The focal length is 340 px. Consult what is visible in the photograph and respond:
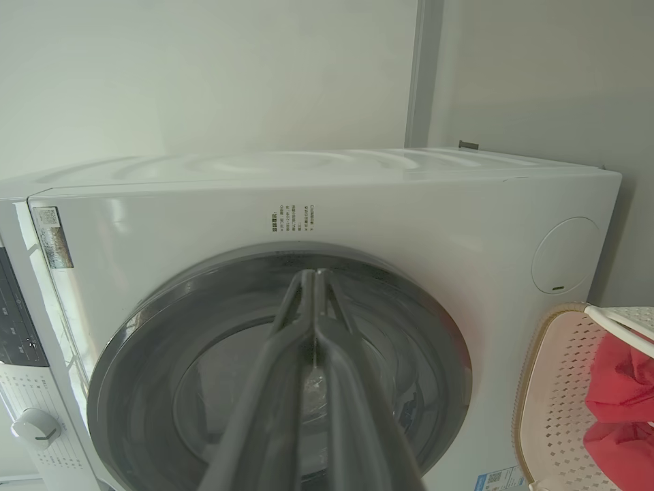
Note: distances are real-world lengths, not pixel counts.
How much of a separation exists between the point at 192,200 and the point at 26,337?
297mm

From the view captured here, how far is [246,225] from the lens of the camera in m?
0.375

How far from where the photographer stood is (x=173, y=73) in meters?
0.815

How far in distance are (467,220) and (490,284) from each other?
4.00 inches

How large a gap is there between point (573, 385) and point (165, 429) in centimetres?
56.7

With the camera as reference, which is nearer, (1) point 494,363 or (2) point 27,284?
(2) point 27,284

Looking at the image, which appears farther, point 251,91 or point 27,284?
point 251,91

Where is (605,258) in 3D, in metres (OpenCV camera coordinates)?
(0.412, 0.019, 0.480)

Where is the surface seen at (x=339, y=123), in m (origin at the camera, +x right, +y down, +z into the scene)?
(0.034, -0.326, 0.924)

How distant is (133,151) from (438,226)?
793 millimetres

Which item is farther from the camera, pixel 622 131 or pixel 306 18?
pixel 306 18

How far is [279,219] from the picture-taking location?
378 millimetres

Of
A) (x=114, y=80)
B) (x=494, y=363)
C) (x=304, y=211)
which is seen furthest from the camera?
(x=114, y=80)

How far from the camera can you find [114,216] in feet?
1.148

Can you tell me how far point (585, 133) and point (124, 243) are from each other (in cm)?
65.1

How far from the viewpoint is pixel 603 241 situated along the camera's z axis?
0.460 meters

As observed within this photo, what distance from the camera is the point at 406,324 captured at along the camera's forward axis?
0.424 metres

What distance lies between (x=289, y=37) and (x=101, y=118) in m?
0.493

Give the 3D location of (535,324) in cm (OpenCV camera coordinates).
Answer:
(31.3, 11.8, 48.5)

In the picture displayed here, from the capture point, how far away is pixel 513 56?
2.167ft

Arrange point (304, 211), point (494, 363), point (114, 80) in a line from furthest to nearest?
point (114, 80) → point (494, 363) → point (304, 211)

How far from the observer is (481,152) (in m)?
0.723

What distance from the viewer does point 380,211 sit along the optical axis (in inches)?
15.55
